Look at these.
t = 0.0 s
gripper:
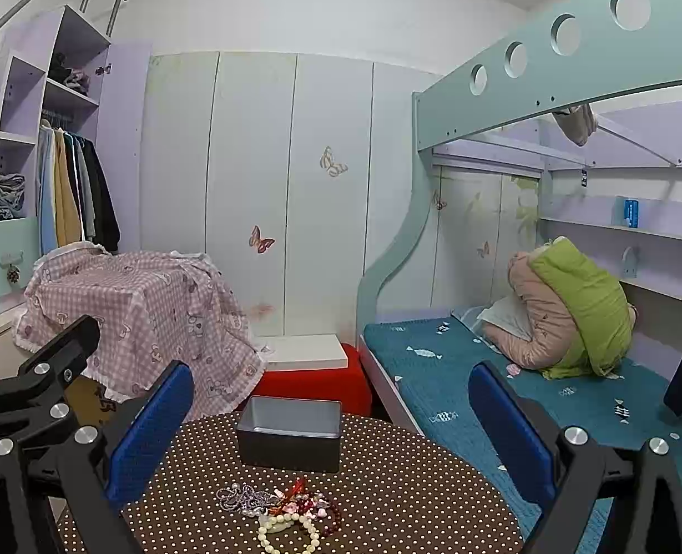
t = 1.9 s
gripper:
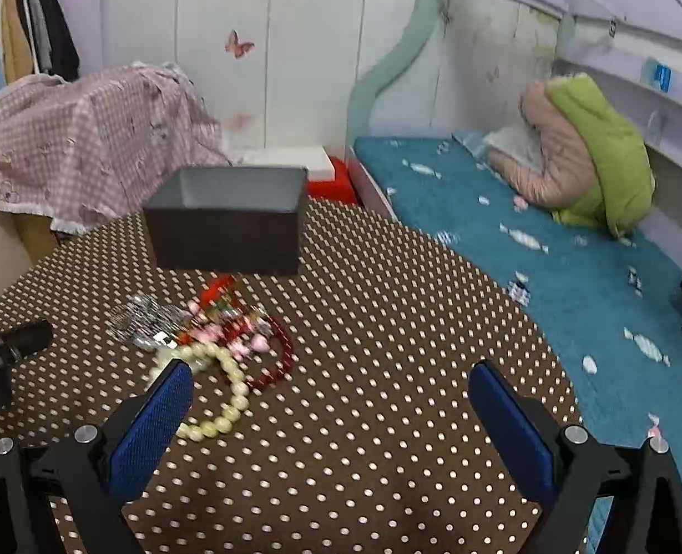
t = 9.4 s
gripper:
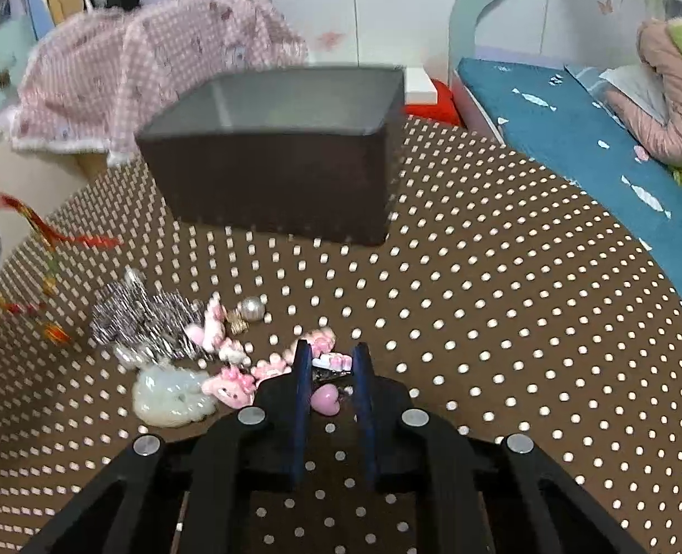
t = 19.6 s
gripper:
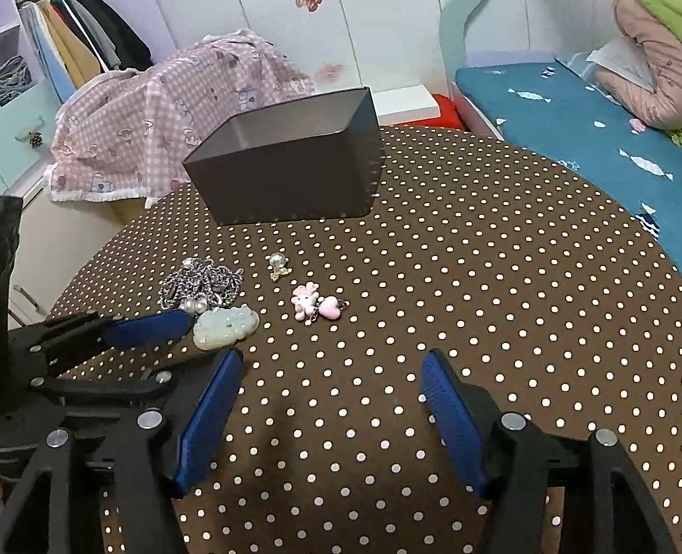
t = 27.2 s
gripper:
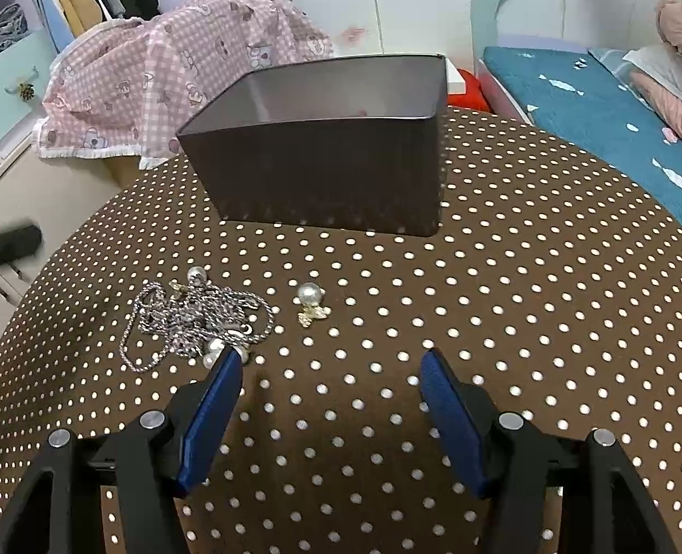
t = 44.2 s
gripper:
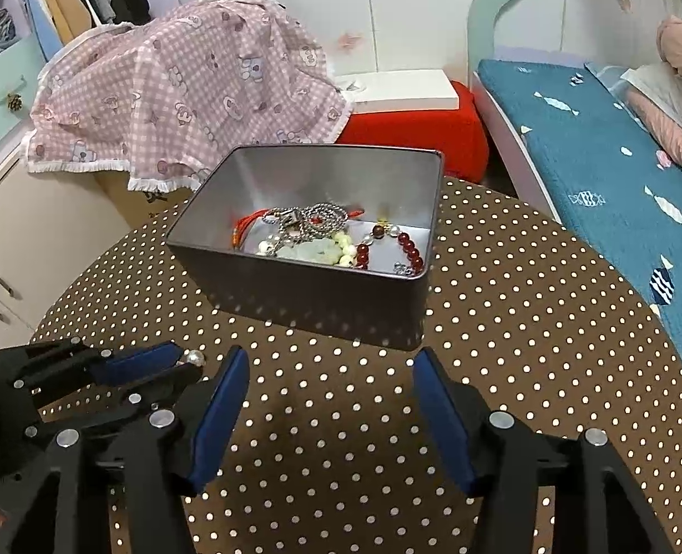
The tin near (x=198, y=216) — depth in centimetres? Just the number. 19.8
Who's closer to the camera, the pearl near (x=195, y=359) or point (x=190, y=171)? pearl near (x=195, y=359)
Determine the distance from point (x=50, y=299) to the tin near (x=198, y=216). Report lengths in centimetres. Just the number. 87.5
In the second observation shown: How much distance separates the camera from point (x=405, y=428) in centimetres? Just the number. 19.8
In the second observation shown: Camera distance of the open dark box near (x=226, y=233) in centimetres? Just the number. 27.6
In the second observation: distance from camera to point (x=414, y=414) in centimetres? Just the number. 20.6
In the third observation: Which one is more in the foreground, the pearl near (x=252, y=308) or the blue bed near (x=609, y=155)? pearl
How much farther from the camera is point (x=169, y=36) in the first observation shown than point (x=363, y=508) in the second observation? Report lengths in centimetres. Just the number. 113.6
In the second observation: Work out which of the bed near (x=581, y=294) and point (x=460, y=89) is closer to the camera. bed near (x=581, y=294)
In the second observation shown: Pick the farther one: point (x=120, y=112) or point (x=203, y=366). point (x=120, y=112)
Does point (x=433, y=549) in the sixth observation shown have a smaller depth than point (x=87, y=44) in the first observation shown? Yes.
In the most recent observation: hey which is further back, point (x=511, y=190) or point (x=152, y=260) point (x=511, y=190)
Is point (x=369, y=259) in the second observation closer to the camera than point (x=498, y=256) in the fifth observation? No.
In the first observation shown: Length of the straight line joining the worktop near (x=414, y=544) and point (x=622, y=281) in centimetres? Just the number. 155.5
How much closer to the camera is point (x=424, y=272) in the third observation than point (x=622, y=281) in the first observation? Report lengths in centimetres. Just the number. 103.7
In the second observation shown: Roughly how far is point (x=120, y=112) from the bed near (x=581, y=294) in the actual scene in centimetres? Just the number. 133.7
